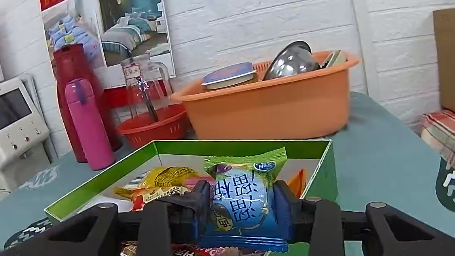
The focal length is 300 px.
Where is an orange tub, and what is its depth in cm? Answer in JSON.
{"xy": [302, 106], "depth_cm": 43.7}
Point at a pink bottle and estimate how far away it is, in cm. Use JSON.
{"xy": [78, 91], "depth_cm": 52.3}
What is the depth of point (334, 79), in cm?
42.4
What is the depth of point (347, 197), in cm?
30.2
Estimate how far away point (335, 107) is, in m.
0.446
